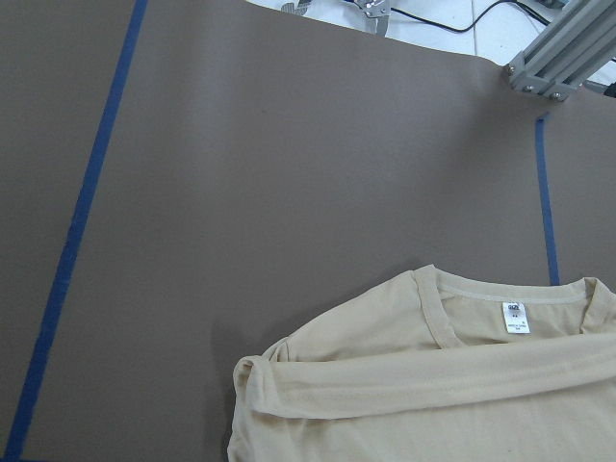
Query: Is the surface at [432, 74] set back farther from the camera than the surface at [447, 419]?
a. No
b. Yes
Result: b
Query: Is the surface at [474, 431] set back farther from the camera than the surface at [601, 308]?
a. Yes
b. No
Result: b
Query: Is the surface at [441, 116] set back farther from the camera than the surface at [155, 194]?
a. No
b. Yes
Result: b
Query: Any idea how far the surface at [441, 116] is from the surface at [601, 308]?
a. 22.7 cm
b. 42.3 cm
Result: a
